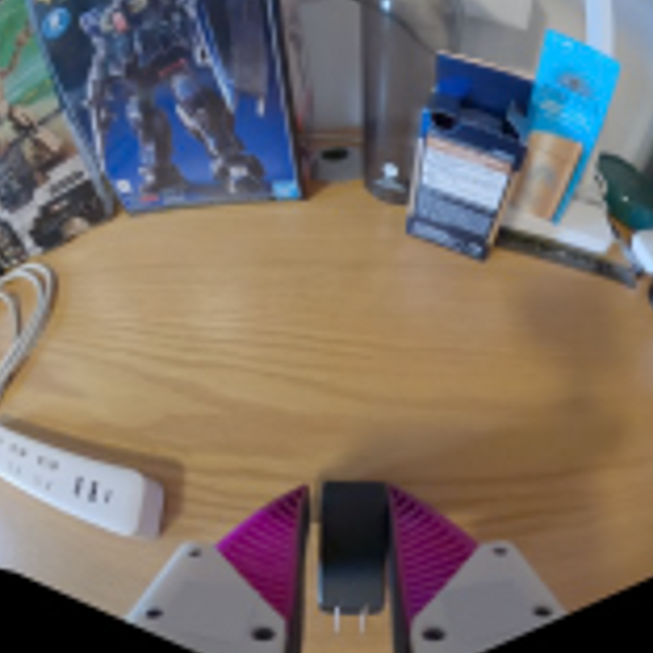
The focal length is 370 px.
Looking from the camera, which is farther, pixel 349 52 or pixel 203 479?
pixel 349 52

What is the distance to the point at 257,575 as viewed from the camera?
84 mm

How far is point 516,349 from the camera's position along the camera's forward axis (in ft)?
0.755

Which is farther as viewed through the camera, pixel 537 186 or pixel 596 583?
pixel 537 186

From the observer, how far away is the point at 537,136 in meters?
0.204

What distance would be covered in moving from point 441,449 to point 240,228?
9.39 inches

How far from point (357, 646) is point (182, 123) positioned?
37.1cm

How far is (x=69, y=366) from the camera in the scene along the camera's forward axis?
250 mm

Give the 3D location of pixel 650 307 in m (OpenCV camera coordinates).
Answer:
(0.303, -0.023, 0.238)

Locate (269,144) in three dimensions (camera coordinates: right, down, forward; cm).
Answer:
(-4.5, -14.2, 25.8)

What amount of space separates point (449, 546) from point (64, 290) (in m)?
0.376

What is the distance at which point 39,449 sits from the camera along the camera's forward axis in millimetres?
188

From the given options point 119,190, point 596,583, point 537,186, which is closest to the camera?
point 596,583

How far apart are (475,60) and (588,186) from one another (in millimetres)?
192

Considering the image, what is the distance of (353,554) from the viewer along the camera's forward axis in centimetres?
13.8

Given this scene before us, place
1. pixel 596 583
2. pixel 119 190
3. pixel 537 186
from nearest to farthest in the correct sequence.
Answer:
1. pixel 596 583
2. pixel 537 186
3. pixel 119 190

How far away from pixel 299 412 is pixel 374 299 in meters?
0.096

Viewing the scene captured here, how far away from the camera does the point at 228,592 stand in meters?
0.075

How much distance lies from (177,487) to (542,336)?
26.9cm

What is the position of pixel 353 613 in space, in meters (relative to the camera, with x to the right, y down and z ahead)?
(0.011, 0.130, 0.128)

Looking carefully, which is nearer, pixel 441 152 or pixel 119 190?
pixel 441 152

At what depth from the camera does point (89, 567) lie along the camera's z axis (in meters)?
0.168

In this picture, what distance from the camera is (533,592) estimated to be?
0.212ft
